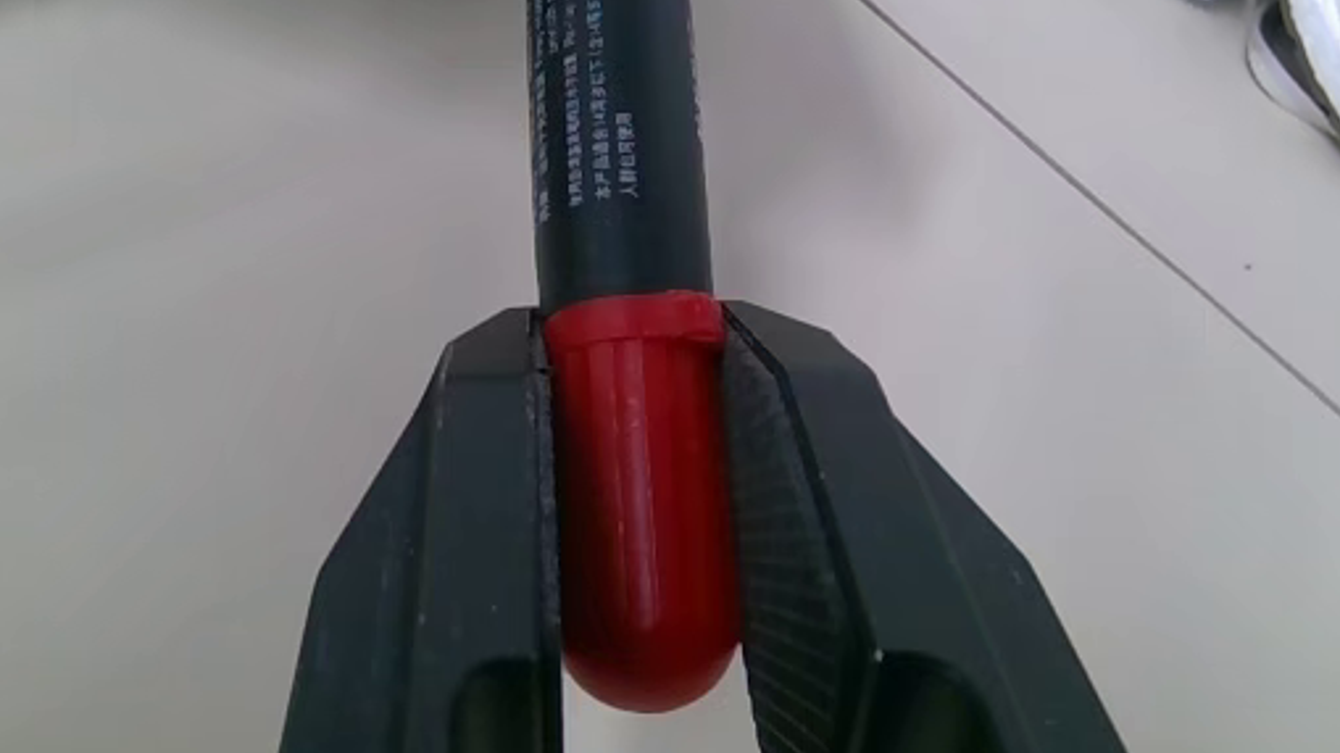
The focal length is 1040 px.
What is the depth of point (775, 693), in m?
0.07
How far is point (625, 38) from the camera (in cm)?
10.0
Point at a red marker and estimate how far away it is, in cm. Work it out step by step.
Position in the image: (635, 335)
Endpoints: (535, 183), (700, 172)
Span in pixels = √((700 − 535)² + (183 − 172)²) = 165 px
Real span ≈ 1.5 cm
Depth = focal length × real span ÷ span in pixels = 1040 × 1.5 ÷ 165 = 9.5 cm
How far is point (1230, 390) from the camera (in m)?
0.22
